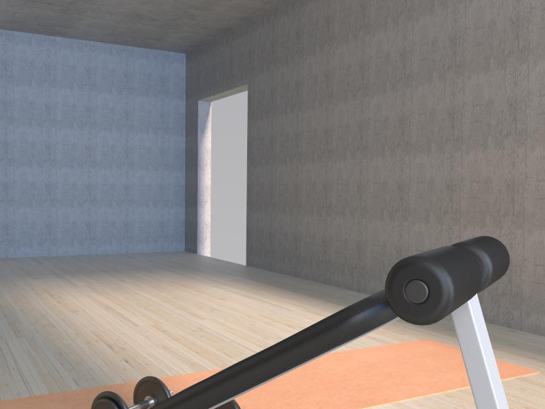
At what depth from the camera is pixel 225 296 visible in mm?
4738

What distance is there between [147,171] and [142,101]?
95 centimetres

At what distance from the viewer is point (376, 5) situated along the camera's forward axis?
16.0 ft

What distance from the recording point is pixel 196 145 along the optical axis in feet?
26.6

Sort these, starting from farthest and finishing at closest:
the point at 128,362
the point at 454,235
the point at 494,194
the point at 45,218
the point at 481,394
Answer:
the point at 45,218, the point at 454,235, the point at 494,194, the point at 128,362, the point at 481,394

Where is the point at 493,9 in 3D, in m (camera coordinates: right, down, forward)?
(1.41, -1.24, 3.87)

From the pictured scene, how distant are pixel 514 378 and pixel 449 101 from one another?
2.11 meters

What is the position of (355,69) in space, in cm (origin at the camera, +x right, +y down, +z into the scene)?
(70, -114, 510)

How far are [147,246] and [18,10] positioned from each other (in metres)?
3.32

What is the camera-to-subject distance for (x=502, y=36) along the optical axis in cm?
381

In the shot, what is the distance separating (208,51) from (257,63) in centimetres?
138

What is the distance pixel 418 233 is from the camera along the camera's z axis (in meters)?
4.45

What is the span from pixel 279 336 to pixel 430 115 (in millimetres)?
1987

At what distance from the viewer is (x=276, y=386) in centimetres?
252

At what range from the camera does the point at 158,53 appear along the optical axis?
8.23m

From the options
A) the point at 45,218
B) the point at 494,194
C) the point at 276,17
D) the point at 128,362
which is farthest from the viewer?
the point at 45,218

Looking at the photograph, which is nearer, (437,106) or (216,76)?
(437,106)

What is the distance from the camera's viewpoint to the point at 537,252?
358 centimetres

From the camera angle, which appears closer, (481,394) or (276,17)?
(481,394)

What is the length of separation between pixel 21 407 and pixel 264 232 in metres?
4.35

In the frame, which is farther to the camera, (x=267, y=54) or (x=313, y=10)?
(x=267, y=54)

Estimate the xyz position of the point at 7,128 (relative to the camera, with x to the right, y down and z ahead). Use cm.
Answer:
(-323, -93, 730)

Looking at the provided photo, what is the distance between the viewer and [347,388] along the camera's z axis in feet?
8.27
